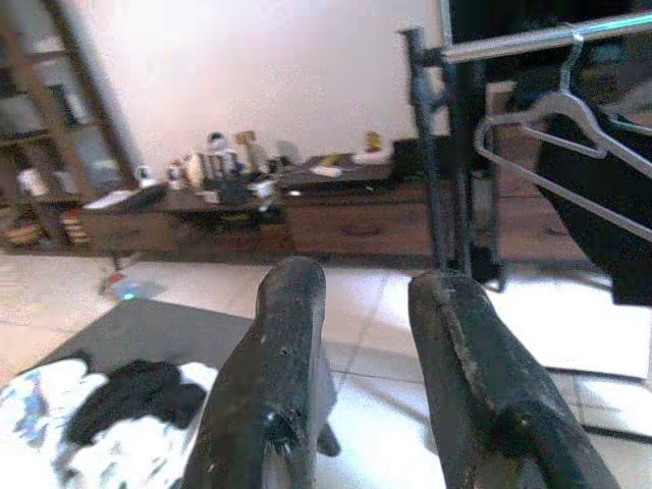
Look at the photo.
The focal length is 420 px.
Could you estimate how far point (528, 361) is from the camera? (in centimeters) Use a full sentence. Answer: The estimated depth of point (528, 361) from the camera is 6.4cm.
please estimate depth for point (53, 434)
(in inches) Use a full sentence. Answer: The z-distance from the camera to point (53, 434) is 20.4in.
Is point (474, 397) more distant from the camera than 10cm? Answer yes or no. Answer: No
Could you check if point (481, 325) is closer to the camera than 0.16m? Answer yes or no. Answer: Yes
